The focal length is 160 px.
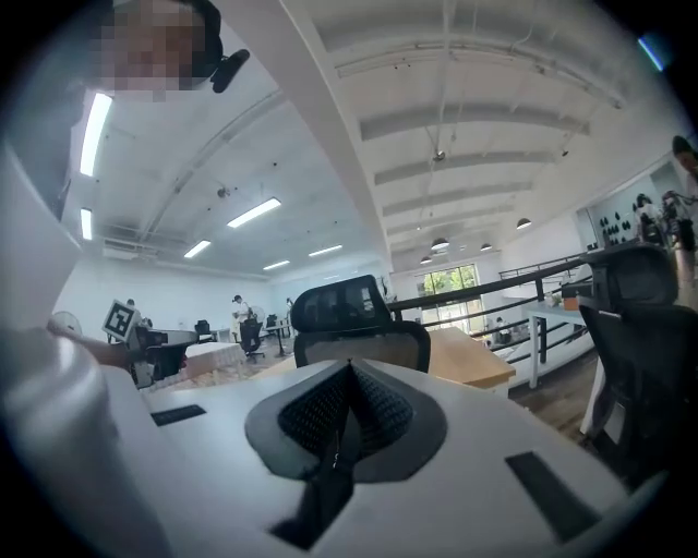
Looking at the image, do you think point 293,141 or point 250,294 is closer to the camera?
point 293,141

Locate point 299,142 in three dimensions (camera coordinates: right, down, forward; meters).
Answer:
(-0.833, -2.238, 2.222)

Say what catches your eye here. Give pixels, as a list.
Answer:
- dark railing [513, 282]
- high white beamed ceiling [480, 119]

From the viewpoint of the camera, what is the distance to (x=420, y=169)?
11.006 feet

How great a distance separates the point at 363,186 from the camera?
5.002 feet

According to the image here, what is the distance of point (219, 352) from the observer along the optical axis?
1.558 meters

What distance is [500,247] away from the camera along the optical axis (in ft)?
19.757

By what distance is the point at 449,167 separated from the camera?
3155mm

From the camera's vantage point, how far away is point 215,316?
4.747 m

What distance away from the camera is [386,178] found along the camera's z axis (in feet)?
11.722

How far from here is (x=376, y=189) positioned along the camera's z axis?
4006 millimetres

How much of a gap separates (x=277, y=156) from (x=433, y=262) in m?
6.522

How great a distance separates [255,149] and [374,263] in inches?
193.79

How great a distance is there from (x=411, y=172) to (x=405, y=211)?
5.334ft

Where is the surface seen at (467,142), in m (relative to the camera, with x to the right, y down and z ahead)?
(2.512, -2.905, 2.498)

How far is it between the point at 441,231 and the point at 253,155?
685.3 centimetres

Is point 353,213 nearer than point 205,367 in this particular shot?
No

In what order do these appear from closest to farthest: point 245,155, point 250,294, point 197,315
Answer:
1. point 245,155
2. point 197,315
3. point 250,294
